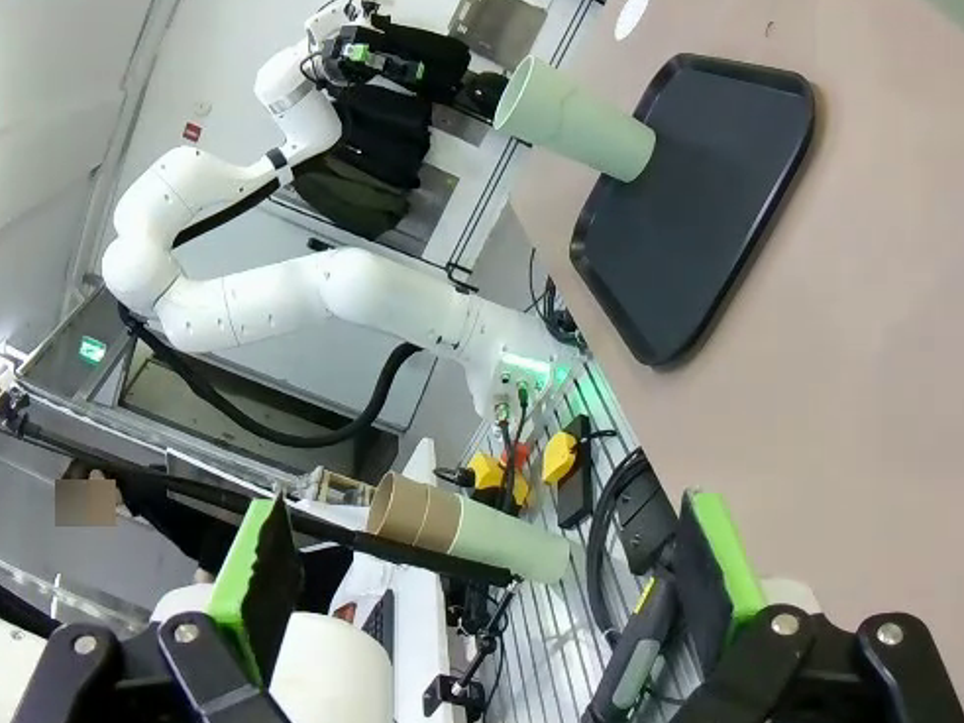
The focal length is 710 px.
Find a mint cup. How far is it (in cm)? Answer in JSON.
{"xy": [548, 111], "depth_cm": 68.1}
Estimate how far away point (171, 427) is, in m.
5.192
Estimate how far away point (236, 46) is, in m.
4.064
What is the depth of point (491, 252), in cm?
454.7
